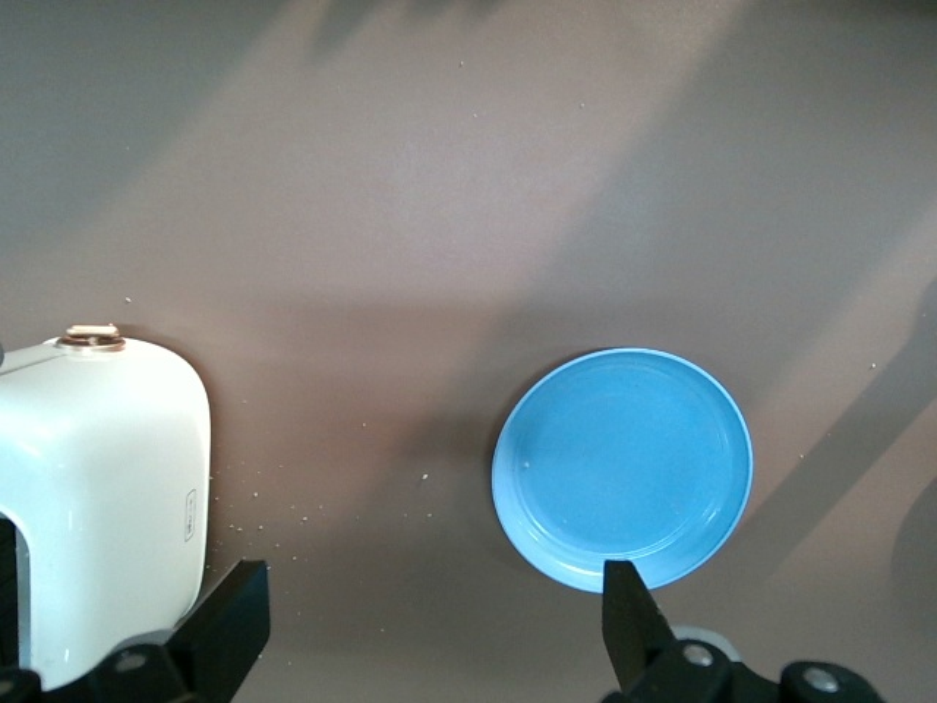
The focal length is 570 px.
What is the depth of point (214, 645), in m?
0.119
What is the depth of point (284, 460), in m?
0.445
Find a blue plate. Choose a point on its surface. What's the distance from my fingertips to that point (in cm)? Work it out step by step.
Where the fingertips would meet: pixel (437, 572), depth ≈ 16.4 cm
Blue plate: pixel (622, 454), depth ≈ 44.9 cm
Forward = object depth - fingertip depth = 44.9 - 16.4 = 28.5 cm
Right of the fingertips ≈ 12.9 cm
Down from the fingertips ≈ 1.5 cm
Total distance = √(forward² + right² + down²) = √(28.5² + 12.9² + 1.5²) = 31.3 cm
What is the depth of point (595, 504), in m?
0.456
